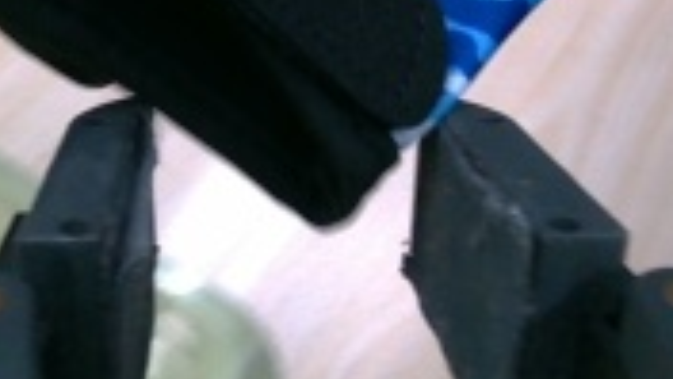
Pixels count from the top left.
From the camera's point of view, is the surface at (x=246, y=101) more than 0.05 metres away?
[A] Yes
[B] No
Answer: [A]
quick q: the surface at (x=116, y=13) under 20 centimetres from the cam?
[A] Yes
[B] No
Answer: [A]
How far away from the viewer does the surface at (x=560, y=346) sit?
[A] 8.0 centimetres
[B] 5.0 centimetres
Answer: [A]
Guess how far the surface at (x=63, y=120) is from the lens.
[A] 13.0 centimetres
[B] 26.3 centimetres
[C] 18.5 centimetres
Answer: [B]
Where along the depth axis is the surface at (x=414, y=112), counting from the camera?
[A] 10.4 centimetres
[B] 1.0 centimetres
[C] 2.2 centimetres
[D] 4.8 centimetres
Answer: [A]
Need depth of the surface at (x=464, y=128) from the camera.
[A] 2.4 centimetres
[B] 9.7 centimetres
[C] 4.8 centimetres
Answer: [B]
